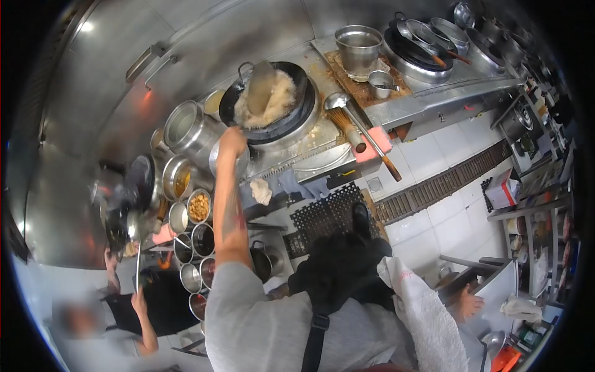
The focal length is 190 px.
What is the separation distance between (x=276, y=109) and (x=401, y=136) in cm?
84.2

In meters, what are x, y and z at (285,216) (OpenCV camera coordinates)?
(-0.091, 0.194, 1.575)

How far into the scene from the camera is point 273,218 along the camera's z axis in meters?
1.620

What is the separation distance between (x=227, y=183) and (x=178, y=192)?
68.7 cm

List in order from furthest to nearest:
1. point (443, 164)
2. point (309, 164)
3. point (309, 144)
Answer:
point (443, 164), point (309, 144), point (309, 164)

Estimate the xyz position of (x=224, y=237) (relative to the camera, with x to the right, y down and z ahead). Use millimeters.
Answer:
(-161, 100, 397)

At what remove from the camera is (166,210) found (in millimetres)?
1007

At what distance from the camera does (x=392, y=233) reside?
53.07 inches

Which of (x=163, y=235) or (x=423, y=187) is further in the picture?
(x=423, y=187)

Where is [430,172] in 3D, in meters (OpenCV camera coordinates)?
(1.160, -0.178, 1.339)

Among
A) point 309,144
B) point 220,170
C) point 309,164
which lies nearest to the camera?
point 220,170

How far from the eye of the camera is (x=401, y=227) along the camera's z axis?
52.11 inches

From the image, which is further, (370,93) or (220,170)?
(370,93)

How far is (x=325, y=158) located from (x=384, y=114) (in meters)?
0.365

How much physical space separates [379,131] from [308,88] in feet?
1.332

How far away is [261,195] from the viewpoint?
2.529ft

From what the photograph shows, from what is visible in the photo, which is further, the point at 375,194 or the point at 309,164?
the point at 375,194

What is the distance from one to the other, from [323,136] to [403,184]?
0.964 m

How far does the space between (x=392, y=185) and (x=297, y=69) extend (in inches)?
44.33

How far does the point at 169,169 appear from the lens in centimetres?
83.0

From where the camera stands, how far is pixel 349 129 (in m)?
0.729

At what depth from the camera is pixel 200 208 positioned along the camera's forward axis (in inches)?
31.78

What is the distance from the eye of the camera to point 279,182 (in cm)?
78.4
